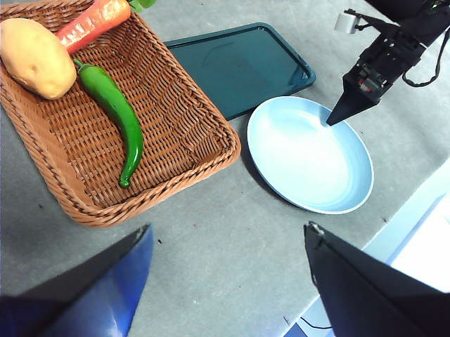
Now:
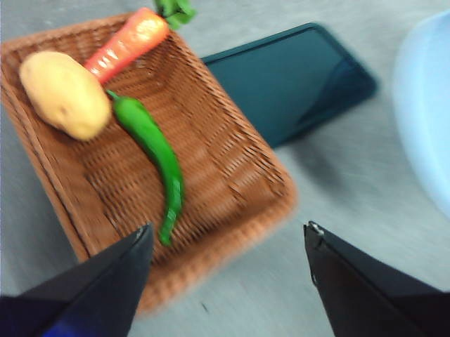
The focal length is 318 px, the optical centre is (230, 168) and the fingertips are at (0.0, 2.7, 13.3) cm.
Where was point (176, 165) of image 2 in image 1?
[136, 124]
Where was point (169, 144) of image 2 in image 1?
[130, 106]
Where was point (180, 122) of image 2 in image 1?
[139, 92]
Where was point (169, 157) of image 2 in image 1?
[130, 116]
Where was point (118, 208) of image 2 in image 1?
[81, 159]
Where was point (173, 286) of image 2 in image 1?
[131, 209]
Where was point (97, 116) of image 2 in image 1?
[64, 76]
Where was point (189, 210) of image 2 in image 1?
[147, 162]
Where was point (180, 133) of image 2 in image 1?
[139, 101]
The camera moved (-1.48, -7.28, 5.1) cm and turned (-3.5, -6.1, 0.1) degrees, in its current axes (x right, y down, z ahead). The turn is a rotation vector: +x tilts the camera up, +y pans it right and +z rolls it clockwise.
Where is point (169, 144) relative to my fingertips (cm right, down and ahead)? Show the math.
In image 1: (130, 106)
Lens distortion: small
With the camera's turn undone = (130, 106) rotated by (3.5, 6.1, -0.1) degrees = (165, 88)
Shift in y = 88 - 144 = -56 px
Pixels from centre = 88 - 168 = -80 px
Depth = (focal length × move down - pixels from centre × move ahead) / shift = (318 × (-7.28) - (-80) × 5.1) / (-56) = (-2315.04 - (-408)) / (-56) = -1907.04 / (-56) = 34.1 cm
Right of the camera = (x - centre x) × depth / focal length = (169 - 230) × 34.1 / 318 = -6.5 cm
Down from the camera = (y - centre y) × depth / focal length = (144 - 168) × 34.1 / 318 = -2.6 cm
From the fingertips = (right, down, depth) - fingertips = (-6.5, -2.6, 34.1) - (0.0, 2.7, 13.3) = (-6.5, -5.3, 20.8) cm
Between the fingers? no
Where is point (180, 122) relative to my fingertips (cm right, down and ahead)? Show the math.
In image 1: (139, 92)
Lens distortion: small
With the camera's turn undone = (139, 92) rotated by (3.5, 6.1, -0.1) degrees = (173, 73)
Shift in y = 73 - 122 = -49 px
Pixels from centre = 73 - 168 = -95 px
Depth = (focal length × move down - pixels from centre × move ahead) / shift = (318 × (-7.28) - (-95) × 5.1) / (-49) = (-2315.04 - (-484.5)) / (-49) = -1830.54 / (-49) = 37.4 cm
Right of the camera = (x - centre x) × depth / focal length = (180 - 230) × 37.4 / 318 = -5.9 cm
Down from the camera = (y - centre y) × depth / focal length = (122 - 168) × 37.4 / 318 = -5.4 cm
From the fingertips = (right, down, depth) - fingertips = (-5.9, -5.4, 37.4) - (0.0, 2.7, 13.3) = (-5.9, -8.1, 24.1) cm
Between the fingers? no
